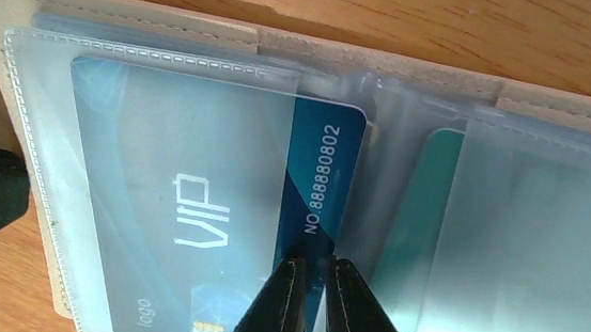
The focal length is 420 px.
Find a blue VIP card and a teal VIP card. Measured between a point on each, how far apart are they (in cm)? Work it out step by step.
Blue VIP card: pixel (219, 179), depth ~ 8.3 cm
Teal VIP card: pixel (402, 272), depth ~ 9.0 cm
Offset in the image plane ~ 4.3 cm
Depth offset = 9.0 - 8.3 = 0.7 cm
Total distance = sqrt(offset in the image plane**2 + depth offset**2) = sqrt(4.3**2 + 0.7**2) = 4.4 cm
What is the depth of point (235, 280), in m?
0.097
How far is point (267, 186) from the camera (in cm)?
8.2
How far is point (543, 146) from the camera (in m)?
0.073
